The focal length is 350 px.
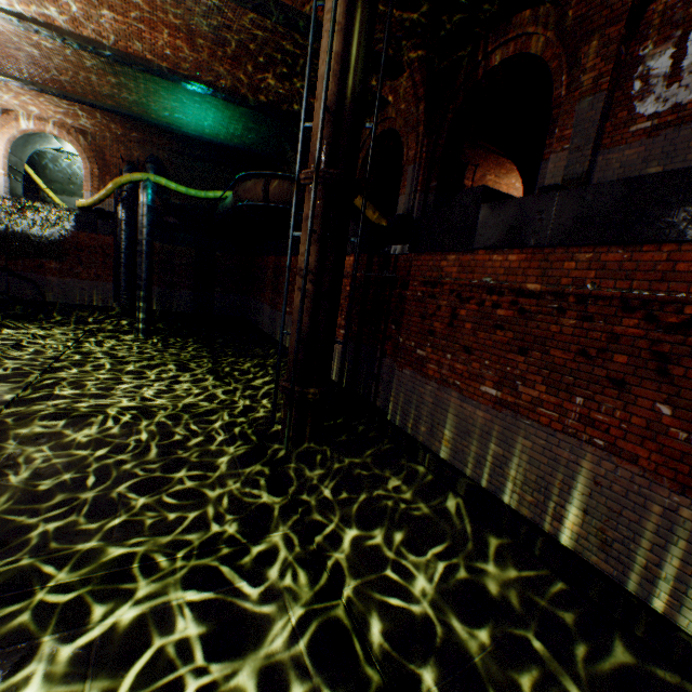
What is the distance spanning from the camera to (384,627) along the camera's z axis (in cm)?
373

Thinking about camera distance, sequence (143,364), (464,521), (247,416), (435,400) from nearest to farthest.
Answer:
(464,521), (435,400), (247,416), (143,364)

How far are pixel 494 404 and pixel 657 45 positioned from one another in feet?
20.2

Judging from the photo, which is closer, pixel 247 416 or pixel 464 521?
pixel 464 521

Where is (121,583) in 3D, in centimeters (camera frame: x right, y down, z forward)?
(-257, 272, 396)

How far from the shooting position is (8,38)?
11.1 metres

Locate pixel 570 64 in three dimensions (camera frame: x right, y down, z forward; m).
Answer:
(4.18, -5.25, 6.45)

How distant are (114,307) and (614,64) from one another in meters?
20.7

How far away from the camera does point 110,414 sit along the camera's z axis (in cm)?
805

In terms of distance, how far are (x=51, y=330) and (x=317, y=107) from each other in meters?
14.3

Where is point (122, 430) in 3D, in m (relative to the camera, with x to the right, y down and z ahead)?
(-4.91, 1.87, 7.61)

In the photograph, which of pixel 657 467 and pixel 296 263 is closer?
pixel 657 467

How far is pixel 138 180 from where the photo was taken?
16578 millimetres

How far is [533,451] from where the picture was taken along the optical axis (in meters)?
4.59

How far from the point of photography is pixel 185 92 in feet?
42.8

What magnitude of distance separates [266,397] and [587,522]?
7.93 meters

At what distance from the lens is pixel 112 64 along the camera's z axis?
11.7m

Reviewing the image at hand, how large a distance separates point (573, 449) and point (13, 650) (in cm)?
613

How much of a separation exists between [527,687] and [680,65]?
27.1 feet

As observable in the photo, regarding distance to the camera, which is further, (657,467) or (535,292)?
(535,292)

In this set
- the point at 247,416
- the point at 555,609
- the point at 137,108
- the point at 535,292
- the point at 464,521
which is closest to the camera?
the point at 555,609

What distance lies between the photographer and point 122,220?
54.8ft

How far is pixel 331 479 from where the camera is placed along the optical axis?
20.6 ft
